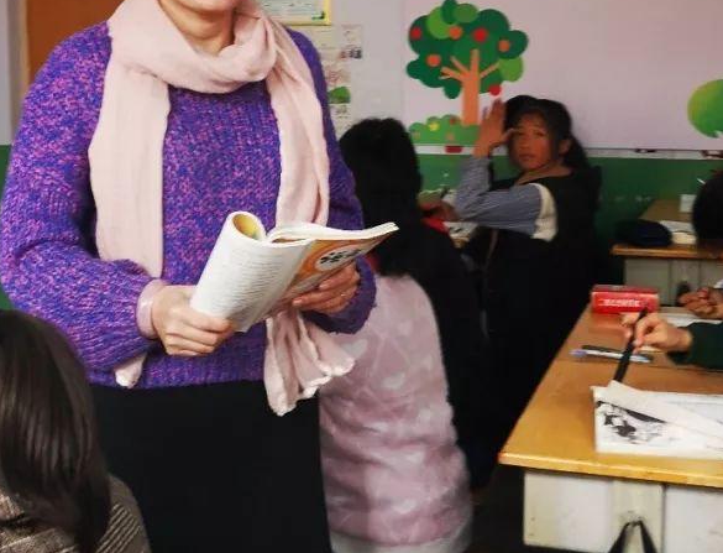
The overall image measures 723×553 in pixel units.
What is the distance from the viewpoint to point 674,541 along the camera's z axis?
6.49 feet

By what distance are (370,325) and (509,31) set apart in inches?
107

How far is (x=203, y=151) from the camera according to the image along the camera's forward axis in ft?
5.22

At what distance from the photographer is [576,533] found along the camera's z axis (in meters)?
2.01

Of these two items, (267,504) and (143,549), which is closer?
(143,549)

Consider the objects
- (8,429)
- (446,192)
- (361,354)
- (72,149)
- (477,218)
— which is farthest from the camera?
(446,192)

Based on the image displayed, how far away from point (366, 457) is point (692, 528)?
0.64 m

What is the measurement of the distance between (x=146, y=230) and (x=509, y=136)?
2.94 metres

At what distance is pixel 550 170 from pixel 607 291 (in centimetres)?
101

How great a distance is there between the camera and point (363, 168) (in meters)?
2.45

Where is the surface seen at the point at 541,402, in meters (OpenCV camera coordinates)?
(0.34, 0.23, 2.28)

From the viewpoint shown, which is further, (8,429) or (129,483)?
(129,483)

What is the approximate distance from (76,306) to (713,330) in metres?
1.47

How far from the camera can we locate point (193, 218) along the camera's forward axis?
1.58 m

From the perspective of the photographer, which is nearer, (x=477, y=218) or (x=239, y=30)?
(x=239, y=30)

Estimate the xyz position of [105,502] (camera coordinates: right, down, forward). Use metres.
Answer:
(-0.27, 0.24, 1.24)

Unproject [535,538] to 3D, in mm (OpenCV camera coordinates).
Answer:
(288, 435, 2044)

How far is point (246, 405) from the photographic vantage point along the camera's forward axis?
165 cm

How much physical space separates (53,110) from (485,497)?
231 centimetres

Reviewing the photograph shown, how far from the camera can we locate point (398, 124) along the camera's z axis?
254 centimetres

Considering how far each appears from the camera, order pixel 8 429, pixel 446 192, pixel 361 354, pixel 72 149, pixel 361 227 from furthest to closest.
pixel 446 192 → pixel 361 354 → pixel 361 227 → pixel 72 149 → pixel 8 429

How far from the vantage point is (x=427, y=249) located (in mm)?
2454

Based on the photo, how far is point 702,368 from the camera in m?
2.55
